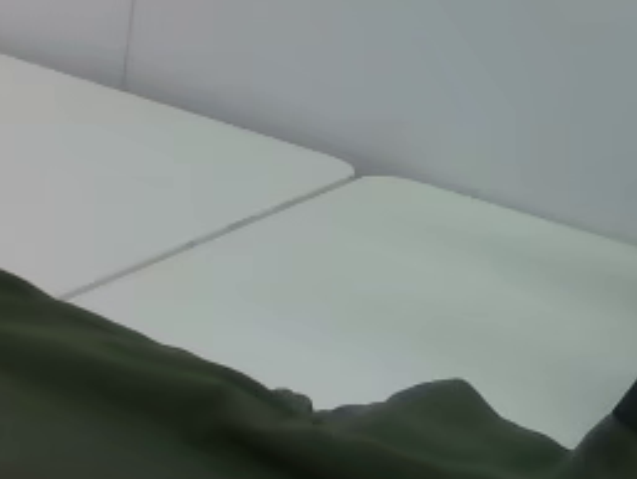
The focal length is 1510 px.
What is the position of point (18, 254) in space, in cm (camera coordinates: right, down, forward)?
(-13.2, 0.7, 67.6)

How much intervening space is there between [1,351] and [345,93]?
0.377m

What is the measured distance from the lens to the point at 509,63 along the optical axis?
846 millimetres

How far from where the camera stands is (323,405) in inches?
22.70

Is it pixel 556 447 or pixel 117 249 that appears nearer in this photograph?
pixel 556 447

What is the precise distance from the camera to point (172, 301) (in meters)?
0.655

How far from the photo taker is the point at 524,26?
836mm

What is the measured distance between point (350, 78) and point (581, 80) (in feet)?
0.466

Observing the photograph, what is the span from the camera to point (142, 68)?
958 millimetres

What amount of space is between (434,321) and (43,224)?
0.191 m

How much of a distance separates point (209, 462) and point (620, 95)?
400 mm

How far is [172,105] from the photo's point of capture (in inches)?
37.54

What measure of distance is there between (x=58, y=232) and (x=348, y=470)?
0.842 ft

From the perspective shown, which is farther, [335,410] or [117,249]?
[117,249]

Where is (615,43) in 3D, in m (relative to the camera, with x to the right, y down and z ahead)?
(0.162, -0.107, 0.815)

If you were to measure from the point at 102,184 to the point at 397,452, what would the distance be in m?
0.330

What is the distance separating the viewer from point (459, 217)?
83.8 cm

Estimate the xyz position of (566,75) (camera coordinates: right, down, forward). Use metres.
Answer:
(0.138, -0.091, 0.833)

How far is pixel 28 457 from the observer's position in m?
0.502

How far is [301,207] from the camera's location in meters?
0.810
